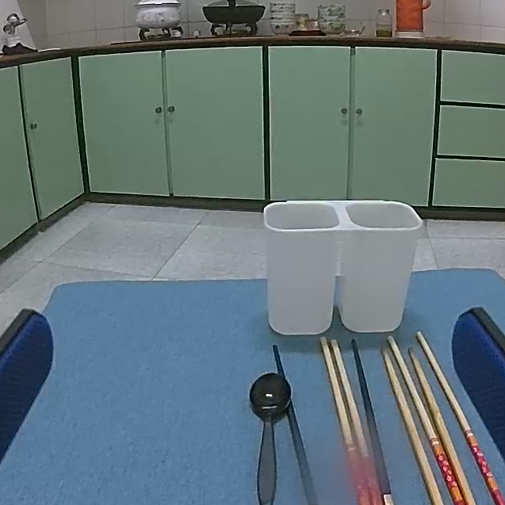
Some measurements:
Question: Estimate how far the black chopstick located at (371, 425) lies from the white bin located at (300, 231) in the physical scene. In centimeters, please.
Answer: 18.0cm

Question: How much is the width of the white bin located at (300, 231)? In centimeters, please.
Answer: 6.6cm

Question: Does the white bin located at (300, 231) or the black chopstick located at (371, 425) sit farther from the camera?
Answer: the white bin

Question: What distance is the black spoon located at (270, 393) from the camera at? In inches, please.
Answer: 14.7in

